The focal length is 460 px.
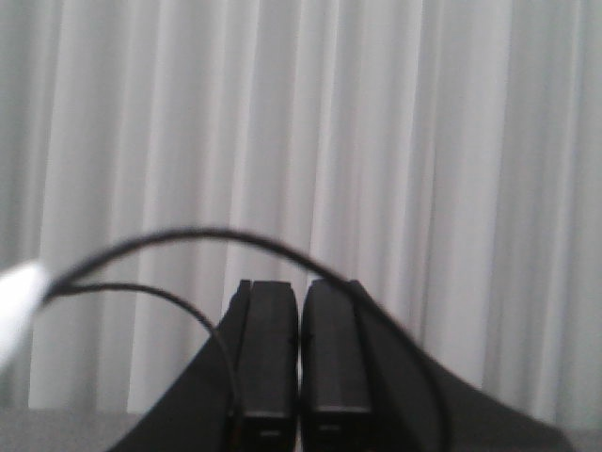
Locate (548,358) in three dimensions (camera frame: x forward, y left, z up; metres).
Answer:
(0.772, -0.410, -0.254)

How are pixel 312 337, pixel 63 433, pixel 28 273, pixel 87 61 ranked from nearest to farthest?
pixel 312 337 → pixel 28 273 → pixel 63 433 → pixel 87 61

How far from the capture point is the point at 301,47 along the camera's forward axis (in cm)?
73.7

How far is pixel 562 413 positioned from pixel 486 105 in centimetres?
54.4

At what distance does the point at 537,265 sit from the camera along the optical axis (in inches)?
30.47

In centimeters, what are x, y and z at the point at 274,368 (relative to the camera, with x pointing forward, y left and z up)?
(8.3, 0.5, -2.9)

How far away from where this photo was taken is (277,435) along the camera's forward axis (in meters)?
0.073

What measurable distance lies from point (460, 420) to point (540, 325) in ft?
2.697

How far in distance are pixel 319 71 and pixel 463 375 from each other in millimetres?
551

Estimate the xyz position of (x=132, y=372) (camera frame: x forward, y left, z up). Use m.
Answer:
(0.725, 0.265, -0.261)

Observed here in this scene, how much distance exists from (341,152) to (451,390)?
67.9cm

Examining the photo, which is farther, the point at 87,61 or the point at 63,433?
the point at 87,61

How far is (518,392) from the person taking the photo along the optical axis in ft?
2.606

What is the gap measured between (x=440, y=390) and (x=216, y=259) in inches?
27.69

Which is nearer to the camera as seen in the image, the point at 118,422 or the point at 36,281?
the point at 36,281

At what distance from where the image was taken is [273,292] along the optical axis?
0.359ft

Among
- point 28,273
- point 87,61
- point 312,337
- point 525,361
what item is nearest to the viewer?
point 312,337

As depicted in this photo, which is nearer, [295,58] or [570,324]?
[295,58]

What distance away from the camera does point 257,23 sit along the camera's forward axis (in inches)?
28.64

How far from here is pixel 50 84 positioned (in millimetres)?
742

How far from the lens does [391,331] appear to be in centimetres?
9.0

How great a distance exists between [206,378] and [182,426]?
0.012m

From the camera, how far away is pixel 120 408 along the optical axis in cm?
73.7
